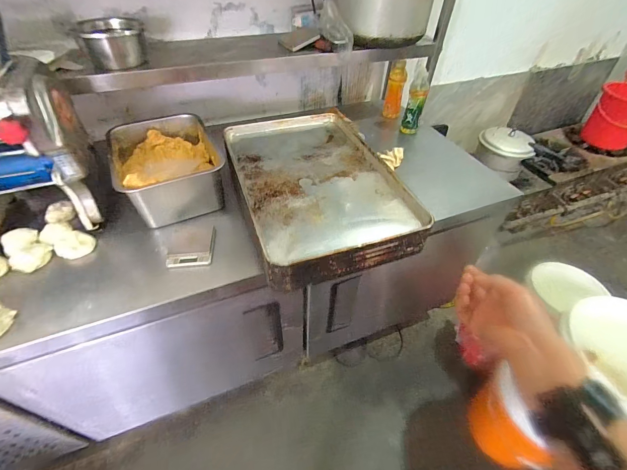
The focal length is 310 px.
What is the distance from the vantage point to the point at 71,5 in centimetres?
92.5

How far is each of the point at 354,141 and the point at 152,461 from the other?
130.7cm

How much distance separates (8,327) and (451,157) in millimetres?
1323

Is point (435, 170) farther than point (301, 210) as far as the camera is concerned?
Yes

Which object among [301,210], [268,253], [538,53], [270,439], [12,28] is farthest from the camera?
[538,53]

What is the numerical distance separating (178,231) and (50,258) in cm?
30.0

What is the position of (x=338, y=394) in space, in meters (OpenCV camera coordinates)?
(0.108, 0.701, 1.351)

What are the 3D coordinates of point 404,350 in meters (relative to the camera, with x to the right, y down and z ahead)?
(0.429, 0.544, 1.449)

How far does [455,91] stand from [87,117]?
1.694 meters

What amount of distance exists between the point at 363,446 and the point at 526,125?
219.4 centimetres

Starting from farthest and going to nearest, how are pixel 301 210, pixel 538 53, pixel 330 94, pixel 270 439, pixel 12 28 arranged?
1. pixel 538 53
2. pixel 330 94
3. pixel 270 439
4. pixel 12 28
5. pixel 301 210

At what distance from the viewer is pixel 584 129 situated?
202.6cm

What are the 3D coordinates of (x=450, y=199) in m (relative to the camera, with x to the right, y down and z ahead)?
(0.492, -0.127, 1.101)

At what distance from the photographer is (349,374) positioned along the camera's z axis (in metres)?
1.380

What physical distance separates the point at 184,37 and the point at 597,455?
1358 millimetres

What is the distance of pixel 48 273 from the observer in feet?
2.420

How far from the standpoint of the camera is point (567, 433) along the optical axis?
285mm

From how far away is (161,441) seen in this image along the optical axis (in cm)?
111.7

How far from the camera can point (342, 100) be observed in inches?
55.35

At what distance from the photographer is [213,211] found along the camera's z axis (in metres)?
0.873

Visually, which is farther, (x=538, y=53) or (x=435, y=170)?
(x=538, y=53)

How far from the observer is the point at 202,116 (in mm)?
1272

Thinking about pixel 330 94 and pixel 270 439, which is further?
pixel 330 94
